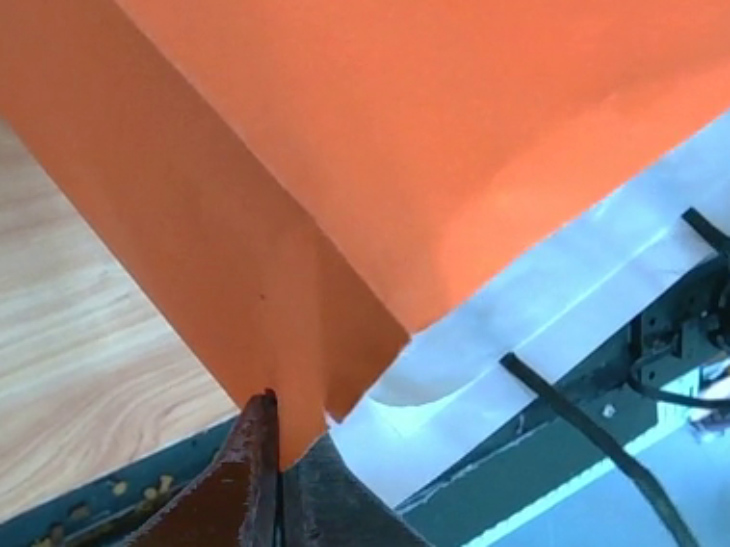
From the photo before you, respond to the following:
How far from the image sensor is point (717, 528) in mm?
697

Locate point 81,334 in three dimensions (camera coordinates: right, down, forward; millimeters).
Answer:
(-120, 26, 341)

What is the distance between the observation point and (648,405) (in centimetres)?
58.9

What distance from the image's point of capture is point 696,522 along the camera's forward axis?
675mm

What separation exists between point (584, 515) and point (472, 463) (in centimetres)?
13.1

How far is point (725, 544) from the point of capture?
28.06 inches

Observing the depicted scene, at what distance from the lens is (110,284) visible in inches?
13.52

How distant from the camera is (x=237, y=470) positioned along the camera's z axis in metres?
0.103

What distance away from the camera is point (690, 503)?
2.173 ft

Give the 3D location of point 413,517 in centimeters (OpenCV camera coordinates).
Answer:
(2.7, 14.1, 48.1)

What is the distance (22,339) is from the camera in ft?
1.072

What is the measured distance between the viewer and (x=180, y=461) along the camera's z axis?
40.5cm

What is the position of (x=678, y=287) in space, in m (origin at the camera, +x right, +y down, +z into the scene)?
(0.203, 0.010, 0.564)

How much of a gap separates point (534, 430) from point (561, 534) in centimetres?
9.9
